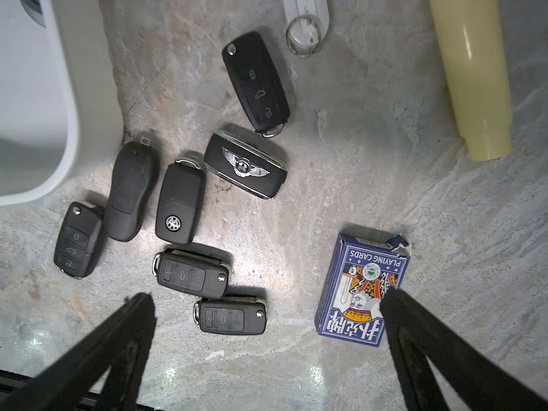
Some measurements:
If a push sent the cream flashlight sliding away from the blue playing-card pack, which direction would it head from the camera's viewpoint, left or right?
right
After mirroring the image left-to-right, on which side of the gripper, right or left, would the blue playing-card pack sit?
left
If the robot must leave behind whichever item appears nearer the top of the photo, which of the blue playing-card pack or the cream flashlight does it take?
the blue playing-card pack
